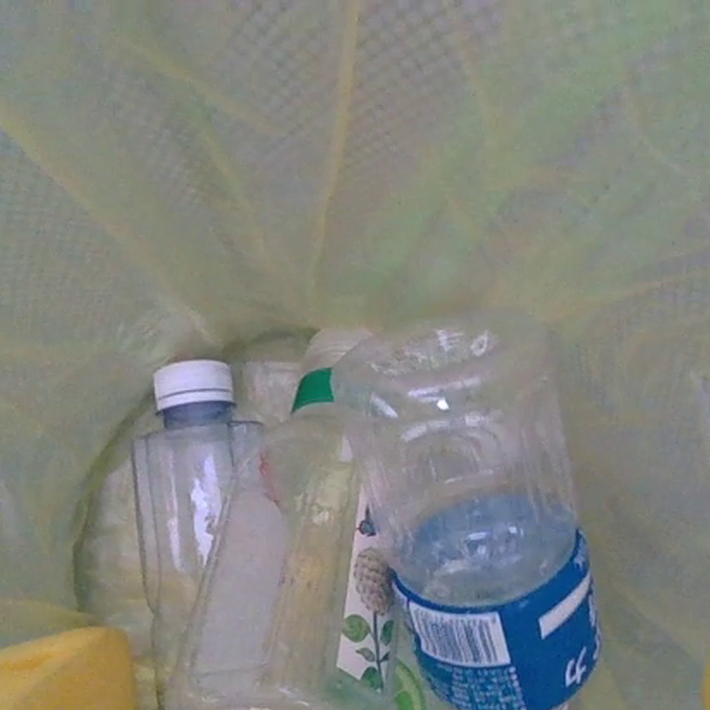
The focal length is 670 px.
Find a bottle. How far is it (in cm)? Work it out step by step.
Pixel: (454, 428)
Opposite edges: (392, 564), (577, 527)
Apparent span = √((577 - 392)² + (564 - 527)²) = 189 px
Actual span ≈ 5.6 cm
Distance = focal length × actual span / apparent span = 670 × 5.6 / 189 = 19.9 cm
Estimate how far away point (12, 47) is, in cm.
9.9
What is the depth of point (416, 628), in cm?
20.3
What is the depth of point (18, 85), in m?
0.106
